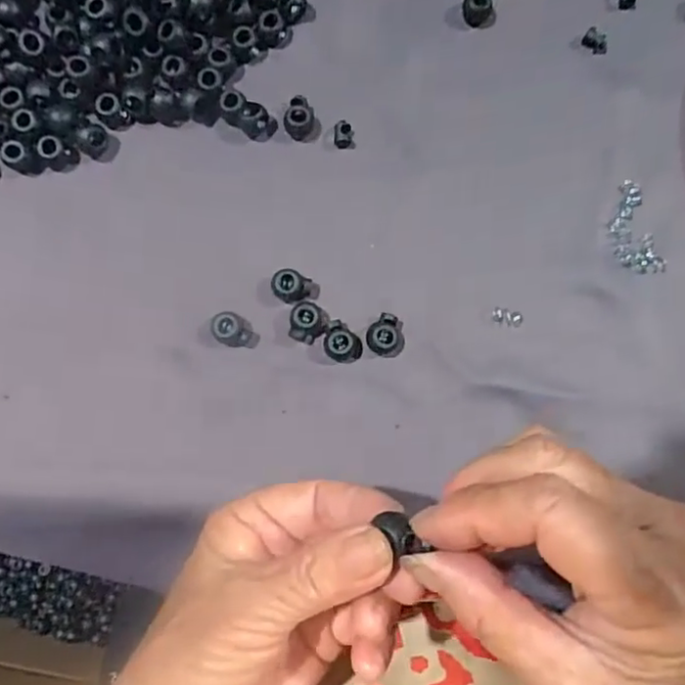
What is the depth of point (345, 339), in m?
0.300
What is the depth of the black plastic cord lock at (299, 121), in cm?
32.0
